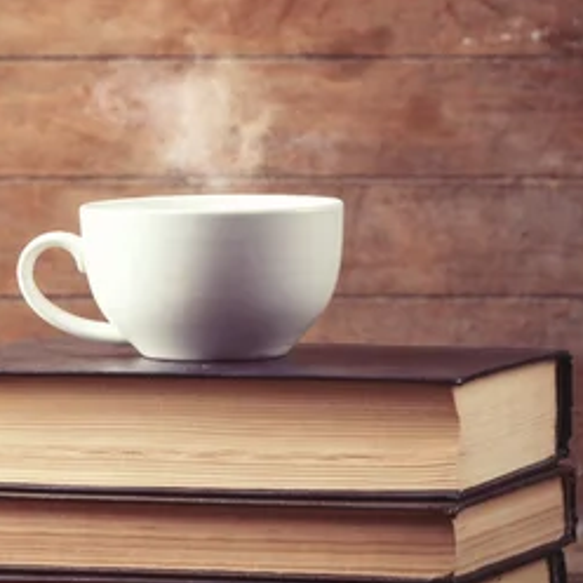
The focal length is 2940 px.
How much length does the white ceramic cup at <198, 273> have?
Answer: around 118 millimetres
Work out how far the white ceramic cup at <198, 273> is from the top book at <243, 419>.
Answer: around 57 millimetres
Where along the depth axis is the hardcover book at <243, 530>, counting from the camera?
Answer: around 1043 millimetres
